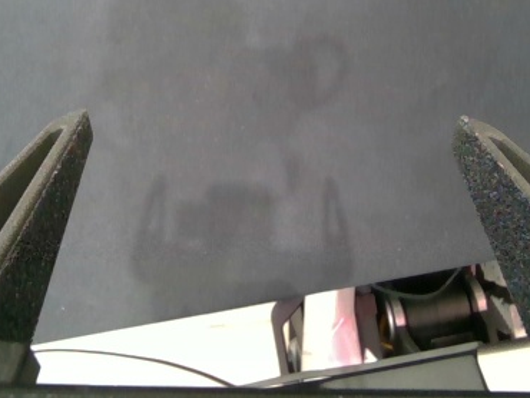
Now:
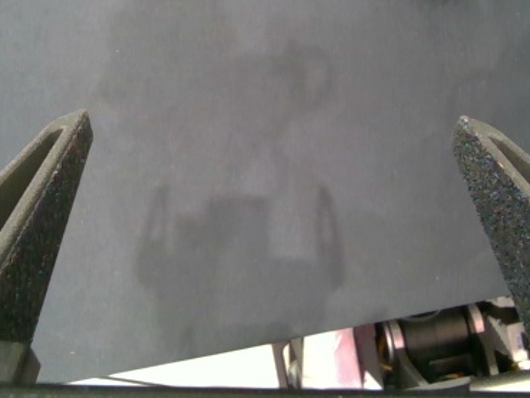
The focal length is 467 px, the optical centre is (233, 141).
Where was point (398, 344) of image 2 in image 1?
[400, 321]
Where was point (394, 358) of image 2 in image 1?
[395, 336]
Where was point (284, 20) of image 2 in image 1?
out of view
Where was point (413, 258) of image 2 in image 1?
[421, 214]
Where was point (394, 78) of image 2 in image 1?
[404, 25]
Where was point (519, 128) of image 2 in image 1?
out of view
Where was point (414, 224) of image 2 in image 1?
[423, 178]
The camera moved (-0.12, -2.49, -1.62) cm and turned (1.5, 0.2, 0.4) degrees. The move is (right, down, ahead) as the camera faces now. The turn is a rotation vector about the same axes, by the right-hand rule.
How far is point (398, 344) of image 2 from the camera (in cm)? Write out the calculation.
Same point in image 1: (400, 321)
Lens distortion: small
Without the rotation = (400, 321) rotated by (-1.5, -0.2, -0.4) degrees = (401, 334)
Parallax in y = 334 - 344 = -10 px
Pixels from centre = 334 - 141 = 193 px
Depth = (focal length * move down - pixels from centre * move ahead) / parallax = (467 * (-2.49) - 193 * (-1.62)) / (-10) = (-1162.83 - (-312.66)) / (-10) = -850.17 / (-10) = 85.0 cm
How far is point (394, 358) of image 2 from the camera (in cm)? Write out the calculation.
Same point in image 1: (395, 336)
Lens distortion: small
Without the rotation = (395, 336) rotated by (-1.5, -0.2, -0.4) degrees = (396, 349)
Parallax in y = 349 - 358 = -9 px, too small to triangulate
Depth ≈ 83.4 cm
